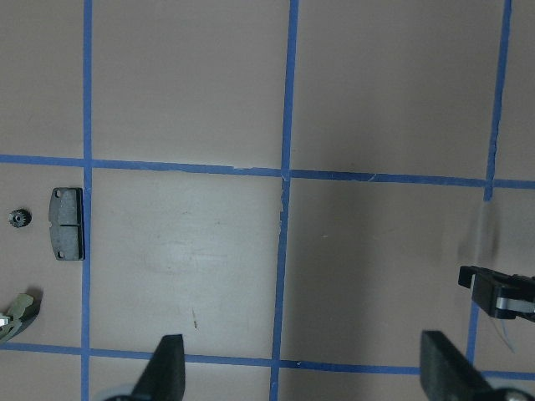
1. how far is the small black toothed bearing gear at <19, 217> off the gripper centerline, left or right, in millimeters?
left: 318 mm
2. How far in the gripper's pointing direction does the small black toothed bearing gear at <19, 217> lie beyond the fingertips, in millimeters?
309 mm
